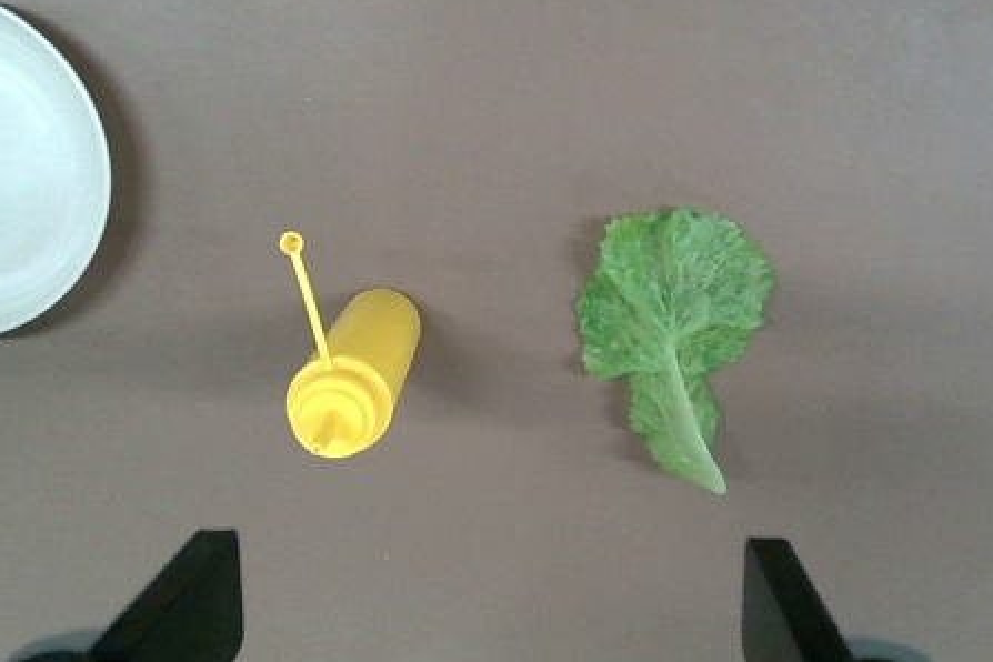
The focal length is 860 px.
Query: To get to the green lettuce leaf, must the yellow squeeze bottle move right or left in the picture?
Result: right
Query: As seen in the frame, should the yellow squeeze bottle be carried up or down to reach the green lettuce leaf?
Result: up
